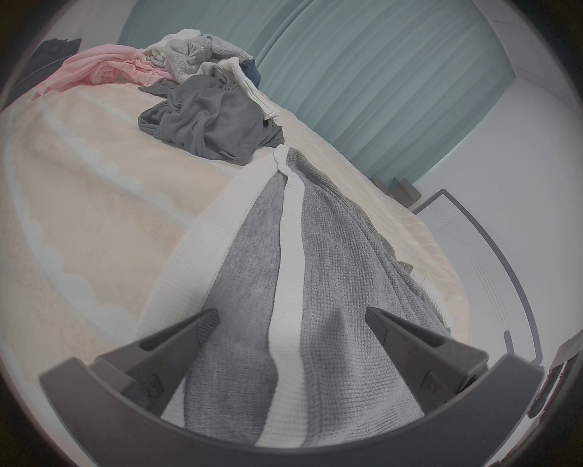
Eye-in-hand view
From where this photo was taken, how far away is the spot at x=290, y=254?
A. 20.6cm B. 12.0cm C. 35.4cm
B

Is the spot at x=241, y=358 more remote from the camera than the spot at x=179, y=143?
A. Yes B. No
B

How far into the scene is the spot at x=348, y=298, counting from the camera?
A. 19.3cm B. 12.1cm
B

